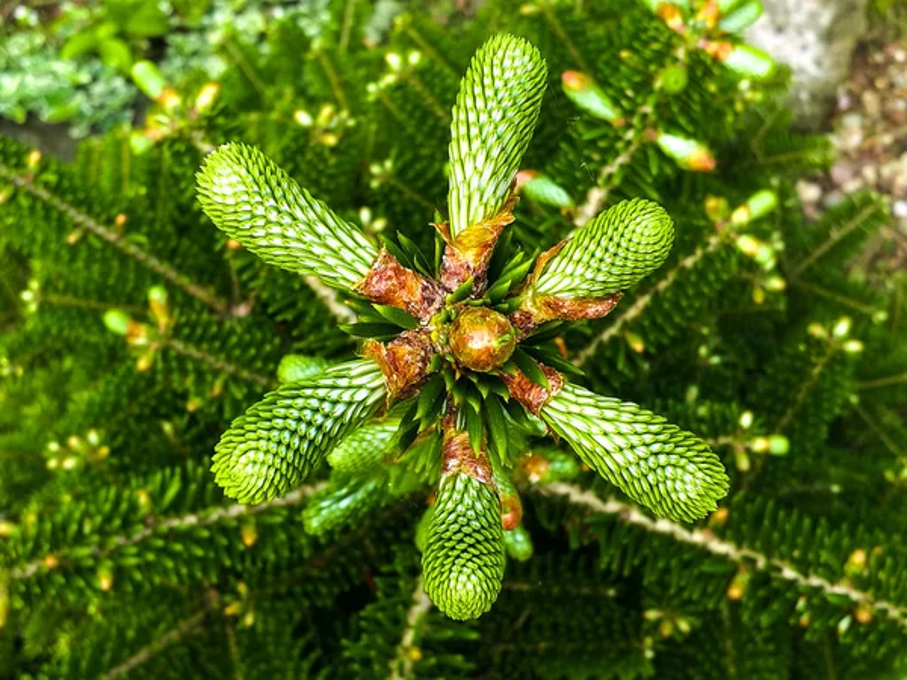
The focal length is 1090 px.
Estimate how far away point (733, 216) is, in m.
0.251
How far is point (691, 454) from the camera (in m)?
0.180
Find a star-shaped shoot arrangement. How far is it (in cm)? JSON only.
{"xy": [452, 348], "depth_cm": 19.1}
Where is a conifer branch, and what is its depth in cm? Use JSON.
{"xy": [173, 525], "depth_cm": 25.5}
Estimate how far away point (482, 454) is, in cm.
20.1
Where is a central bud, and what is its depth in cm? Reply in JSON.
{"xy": [481, 339], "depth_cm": 18.6}
